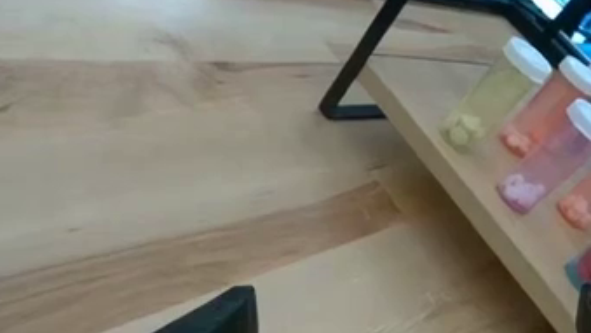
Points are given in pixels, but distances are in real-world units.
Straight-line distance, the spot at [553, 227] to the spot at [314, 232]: 134 mm.
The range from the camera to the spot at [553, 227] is 294 mm.
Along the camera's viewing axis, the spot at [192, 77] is 307 mm out.
